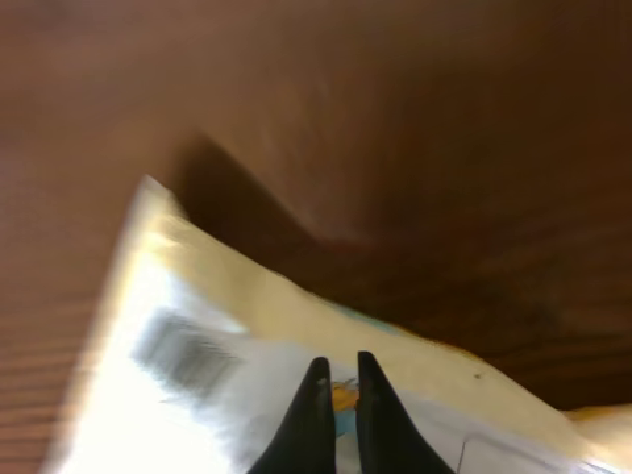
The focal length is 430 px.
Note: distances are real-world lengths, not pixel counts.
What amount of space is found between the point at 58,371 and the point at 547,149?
20.1 centimetres

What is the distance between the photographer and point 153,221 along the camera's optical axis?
0.16 meters

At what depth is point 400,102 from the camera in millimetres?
142

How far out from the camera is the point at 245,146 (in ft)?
0.51

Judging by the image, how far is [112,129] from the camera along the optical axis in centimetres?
17.2

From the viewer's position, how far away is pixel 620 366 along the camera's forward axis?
0.12m

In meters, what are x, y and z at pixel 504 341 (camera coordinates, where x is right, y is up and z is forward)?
(0.060, -0.033, 0.133)

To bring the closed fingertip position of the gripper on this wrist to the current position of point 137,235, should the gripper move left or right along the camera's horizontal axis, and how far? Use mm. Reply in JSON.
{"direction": "left", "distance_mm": 72}

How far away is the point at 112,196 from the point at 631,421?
7.57 inches

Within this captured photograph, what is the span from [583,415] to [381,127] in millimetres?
110

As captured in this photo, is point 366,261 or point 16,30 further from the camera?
point 16,30

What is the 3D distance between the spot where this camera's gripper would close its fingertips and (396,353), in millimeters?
46

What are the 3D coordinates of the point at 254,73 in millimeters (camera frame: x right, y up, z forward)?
(-22, 60, 156)

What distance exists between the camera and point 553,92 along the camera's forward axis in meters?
0.13

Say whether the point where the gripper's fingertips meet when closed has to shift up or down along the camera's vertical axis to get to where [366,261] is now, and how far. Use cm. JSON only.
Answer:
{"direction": "up", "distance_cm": 2.6}

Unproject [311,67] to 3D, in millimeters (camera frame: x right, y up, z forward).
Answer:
(-1, 60, 151)

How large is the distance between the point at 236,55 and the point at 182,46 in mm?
23

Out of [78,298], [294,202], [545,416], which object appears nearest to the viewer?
[545,416]

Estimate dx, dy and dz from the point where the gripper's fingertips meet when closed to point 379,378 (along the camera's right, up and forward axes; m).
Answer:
(0.009, 0.008, -0.016)

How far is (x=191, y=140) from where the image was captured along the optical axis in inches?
6.40

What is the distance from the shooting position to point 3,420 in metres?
0.18

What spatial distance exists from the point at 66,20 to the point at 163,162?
3.02 inches

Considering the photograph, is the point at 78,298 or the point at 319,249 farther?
the point at 78,298

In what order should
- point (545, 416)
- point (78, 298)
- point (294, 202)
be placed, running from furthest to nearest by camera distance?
point (78, 298), point (294, 202), point (545, 416)

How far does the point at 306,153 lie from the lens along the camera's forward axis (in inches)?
5.93

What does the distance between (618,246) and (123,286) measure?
0.17m

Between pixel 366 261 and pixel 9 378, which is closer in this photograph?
pixel 366 261
